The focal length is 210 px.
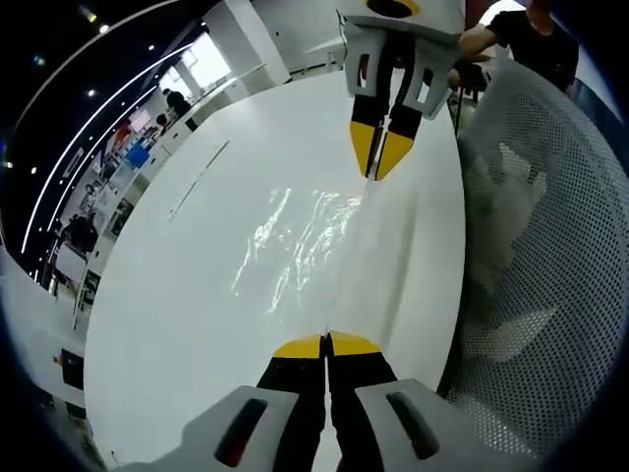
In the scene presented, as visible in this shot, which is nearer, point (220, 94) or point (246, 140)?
point (246, 140)

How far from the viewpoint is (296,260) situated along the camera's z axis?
0.241 meters

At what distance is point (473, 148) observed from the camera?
21.3 centimetres

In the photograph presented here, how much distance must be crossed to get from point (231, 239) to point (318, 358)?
26.1cm

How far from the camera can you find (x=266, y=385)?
2.44 inches

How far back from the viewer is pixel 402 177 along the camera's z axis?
0.825ft

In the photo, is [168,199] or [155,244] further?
[168,199]

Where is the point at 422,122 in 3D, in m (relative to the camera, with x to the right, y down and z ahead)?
(0.184, -0.207, 0.300)

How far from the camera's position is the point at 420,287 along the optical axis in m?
0.177

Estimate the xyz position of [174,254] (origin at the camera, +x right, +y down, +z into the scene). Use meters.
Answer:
(-0.296, 0.034, 0.348)

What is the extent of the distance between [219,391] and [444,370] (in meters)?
0.248

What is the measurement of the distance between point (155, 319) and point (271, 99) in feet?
2.601

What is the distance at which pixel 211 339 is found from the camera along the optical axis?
22.1 centimetres

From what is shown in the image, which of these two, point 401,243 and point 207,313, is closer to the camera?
point 401,243

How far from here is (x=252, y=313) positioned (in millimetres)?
224

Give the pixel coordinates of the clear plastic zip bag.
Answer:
[305, 251]

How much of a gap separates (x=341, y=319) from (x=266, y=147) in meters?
0.385

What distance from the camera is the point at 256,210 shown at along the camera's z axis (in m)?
0.314
